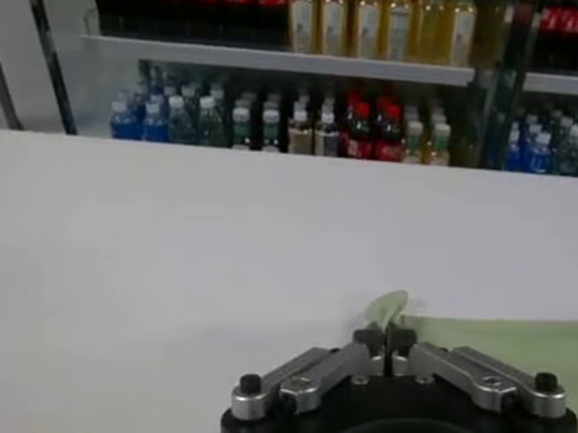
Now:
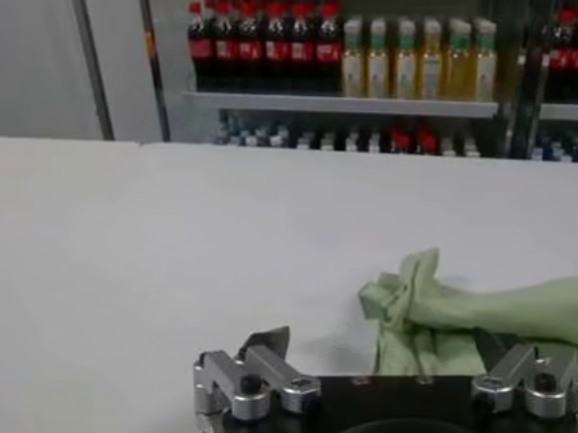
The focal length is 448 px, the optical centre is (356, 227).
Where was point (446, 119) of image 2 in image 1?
[412, 84]
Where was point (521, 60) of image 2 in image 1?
[508, 19]
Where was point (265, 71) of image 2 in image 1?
[191, 12]
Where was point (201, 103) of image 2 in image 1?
[107, 50]
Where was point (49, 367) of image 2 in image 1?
out of view
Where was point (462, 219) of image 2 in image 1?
[490, 307]
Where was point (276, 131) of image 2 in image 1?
[209, 91]
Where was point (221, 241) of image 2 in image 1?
[37, 388]
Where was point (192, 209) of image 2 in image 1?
[4, 288]
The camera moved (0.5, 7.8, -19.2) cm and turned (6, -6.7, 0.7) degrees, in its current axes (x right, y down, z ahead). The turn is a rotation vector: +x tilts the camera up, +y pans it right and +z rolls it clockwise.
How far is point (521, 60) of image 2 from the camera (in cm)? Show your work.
Same point in image 1: (508, 19)
Lens distortion: small
With the camera's turn undone = (508, 19) rotated by (-6, 6.7, -0.7) degrees = (559, 63)
Parallax in x = 559 - 521 = 38 px
Pixels from centre = 559 - 356 = 203 px
Depth = (focal length * move right - pixels from centre * move ahead) / parallax = (448 * 0.5 - 203 * (-19.2)) / 38 = (224 - (-3897.6)) / 38 = 4121.6 / 38 = 108.5 cm
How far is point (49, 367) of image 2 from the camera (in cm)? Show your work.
Same point in image 1: out of view, so can't triangulate
Depth by eye ~ 25.6 cm
